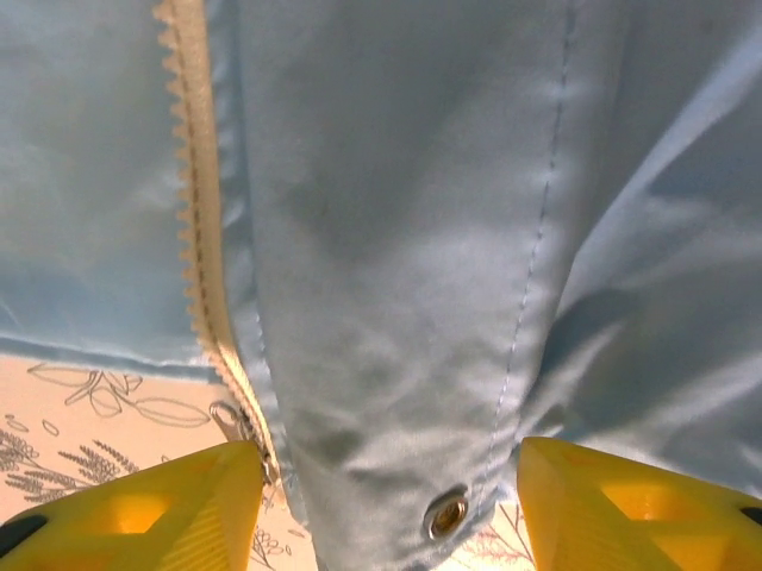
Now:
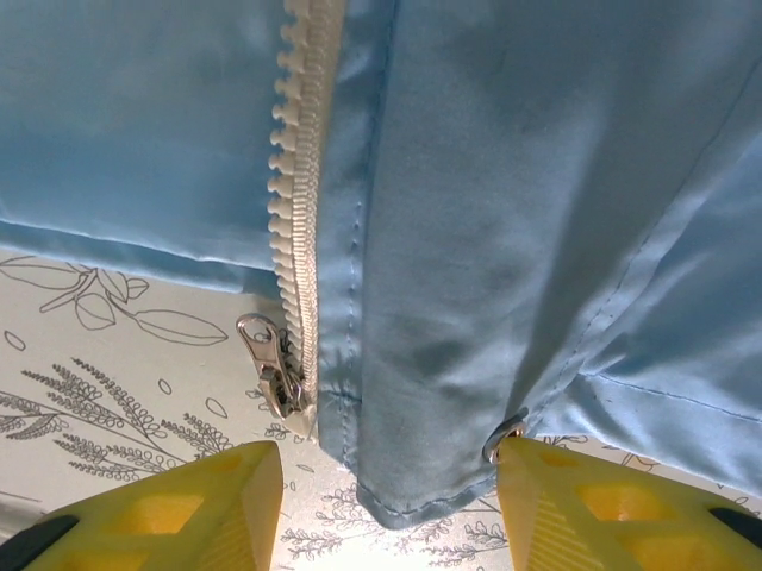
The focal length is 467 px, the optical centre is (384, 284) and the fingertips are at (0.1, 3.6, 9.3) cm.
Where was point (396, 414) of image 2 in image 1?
[320, 495]
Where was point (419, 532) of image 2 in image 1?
out of view
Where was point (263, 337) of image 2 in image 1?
[230, 421]
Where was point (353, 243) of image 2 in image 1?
[262, 349]
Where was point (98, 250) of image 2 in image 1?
[91, 359]
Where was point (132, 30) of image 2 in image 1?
[95, 194]
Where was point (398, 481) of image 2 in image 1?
[335, 555]
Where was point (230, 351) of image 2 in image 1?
[211, 432]
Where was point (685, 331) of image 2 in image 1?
[611, 402]
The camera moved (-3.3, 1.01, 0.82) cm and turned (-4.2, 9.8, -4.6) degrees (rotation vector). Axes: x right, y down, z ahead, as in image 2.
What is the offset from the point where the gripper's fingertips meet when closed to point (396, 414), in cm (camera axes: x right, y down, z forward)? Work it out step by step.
Same point in image 1: (320, 495)
Lens distortion: small
Without the rotation = (320, 495) rotated by (4.2, -9.8, 4.6) degrees = (223, 454)
Parallax in x = 223 - 396 = -173 px
Pixels from centre = 223 - 384 = -161 px
Depth = (focal length * move right - pixels from centre * move ahead) / parallax = (467 * (-3.3) - (-161) * 0.82) / (-173) = (-1541.1 - (-132.02)) / (-173) = -1409.08 / (-173) = 8.1 cm
Right of the camera = (x - centre x) * depth / focal length = (396 - 384) * 8.1 / 467 = 0.2 cm
Down from the camera = (y - centre y) * depth / focal length = (414 - 284) * 8.1 / 467 = 2.3 cm
Offset = (right, down, depth) - fingertips = (0.2, 2.3, 8.1) - (0.1, 3.6, 9.3) = (0.1, -1.3, -1.2) cm
Between the fingers? maybe
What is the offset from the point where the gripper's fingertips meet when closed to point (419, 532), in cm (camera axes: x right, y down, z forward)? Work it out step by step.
Same point in image 1: out of view, so can't triangulate
Depth by eye ~ 13.6 cm
Right of the camera = (x - centre x) * depth / focal length = (419 - 384) * 13.6 / 467 = 1.0 cm
Down from the camera = (y - centre y) * depth / focal length = (532 - 284) * 13.6 / 467 = 7.2 cm
Offset = (right, down, depth) - fingertips = (1.0, 7.2, 13.6) - (0.1, 3.6, 9.3) = (0.9, 3.6, 4.3) cm
Between the fingers? no
